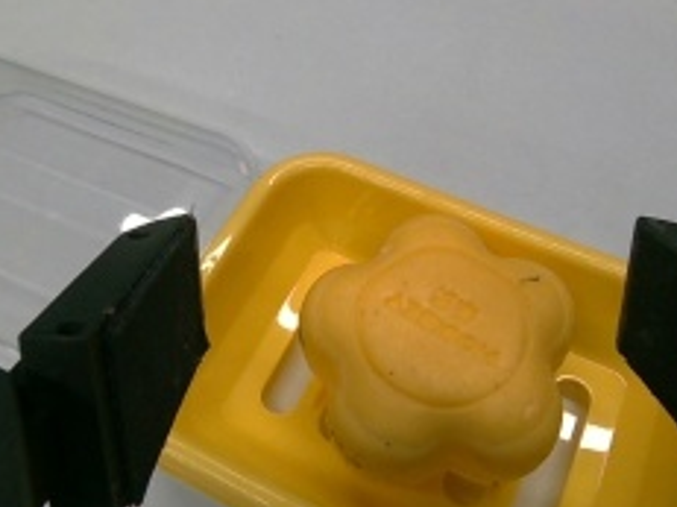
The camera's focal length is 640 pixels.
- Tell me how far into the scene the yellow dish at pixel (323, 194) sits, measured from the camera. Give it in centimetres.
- About 18.3 cm.
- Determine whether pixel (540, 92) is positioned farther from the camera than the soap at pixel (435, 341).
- yes
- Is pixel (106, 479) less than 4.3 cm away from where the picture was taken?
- no
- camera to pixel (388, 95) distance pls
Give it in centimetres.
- Depth: 24.0 cm.
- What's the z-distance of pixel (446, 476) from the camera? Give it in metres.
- It's about 0.154 m away.
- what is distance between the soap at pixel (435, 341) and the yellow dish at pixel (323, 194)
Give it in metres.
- ~0.062 m
